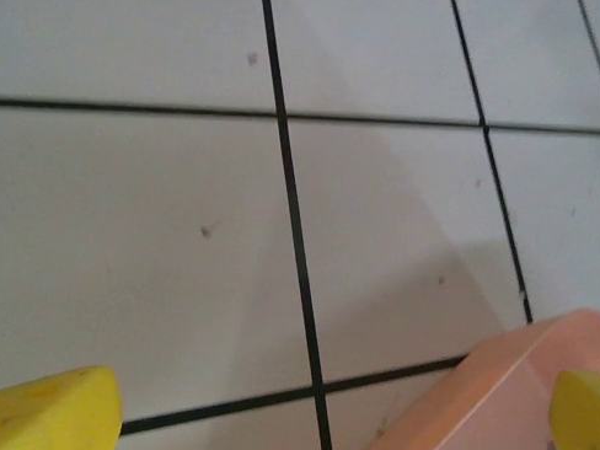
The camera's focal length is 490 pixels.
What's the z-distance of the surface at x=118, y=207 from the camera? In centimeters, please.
15.7
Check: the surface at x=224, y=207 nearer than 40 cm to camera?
yes
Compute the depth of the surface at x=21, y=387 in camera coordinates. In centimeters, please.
8.5
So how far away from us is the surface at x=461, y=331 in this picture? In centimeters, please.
18.8
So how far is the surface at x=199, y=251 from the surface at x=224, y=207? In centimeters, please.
1.8
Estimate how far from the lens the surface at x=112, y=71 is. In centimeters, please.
16.7
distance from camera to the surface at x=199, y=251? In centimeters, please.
16.2
